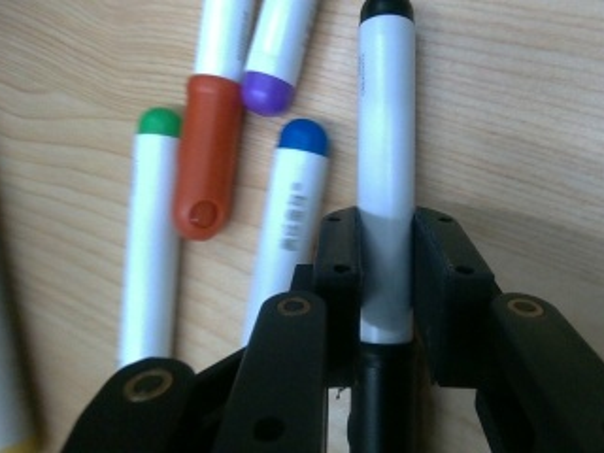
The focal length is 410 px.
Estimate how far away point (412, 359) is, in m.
0.090
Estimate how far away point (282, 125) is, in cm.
12.7
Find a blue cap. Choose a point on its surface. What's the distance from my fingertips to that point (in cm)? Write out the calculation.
Where the fingertips would meet: pixel (377, 249), depth ≈ 11.2 cm
Blue cap: pixel (302, 136), depth ≈ 11.1 cm
Forward = object depth − fingertip depth = 11.1 − 11.2 = -0.1 cm
Right of the fingertips ≈ -2.0 cm
Down from the fingertips ≈ -3.1 cm
Distance = √(forward² + right² + down²) = √((-0.1)² + (-2.0)² + (-3.1)²) = 3.7 cm
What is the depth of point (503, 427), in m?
0.066
